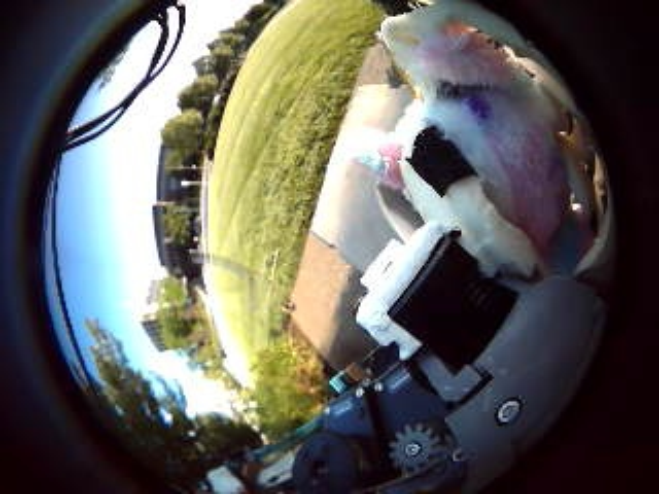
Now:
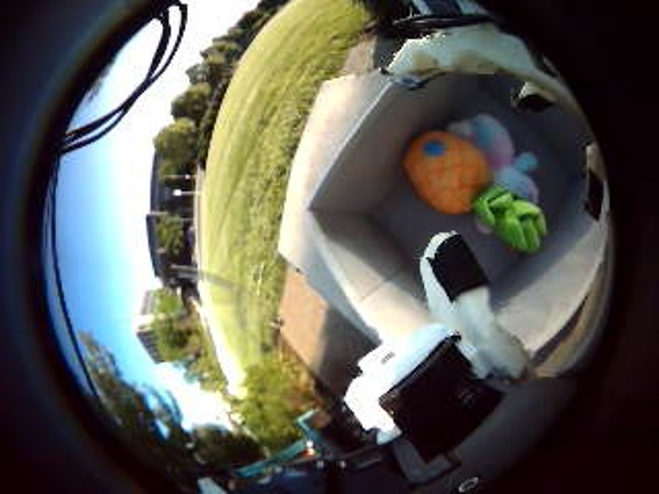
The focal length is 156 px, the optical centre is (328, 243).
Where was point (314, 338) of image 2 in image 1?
[325, 322]
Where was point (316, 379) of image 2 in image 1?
[325, 363]
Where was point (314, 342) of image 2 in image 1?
[325, 326]
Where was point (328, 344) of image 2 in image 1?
[340, 327]
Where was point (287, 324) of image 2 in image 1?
[298, 308]
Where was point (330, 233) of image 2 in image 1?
[389, 202]
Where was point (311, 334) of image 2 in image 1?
[324, 318]
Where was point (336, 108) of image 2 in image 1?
[373, 111]
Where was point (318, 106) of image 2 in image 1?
[354, 107]
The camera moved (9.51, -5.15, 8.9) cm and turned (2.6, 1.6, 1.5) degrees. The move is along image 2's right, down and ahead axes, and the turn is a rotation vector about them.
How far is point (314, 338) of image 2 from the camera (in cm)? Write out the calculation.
Same point in image 1: (325, 322)
Lens distortion: too large to triangulate
Depth ≈ 137.2 cm
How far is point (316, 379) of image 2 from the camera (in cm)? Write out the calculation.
Same point in image 1: (325, 363)
Lens distortion: too large to triangulate
Depth ≈ 145.0 cm
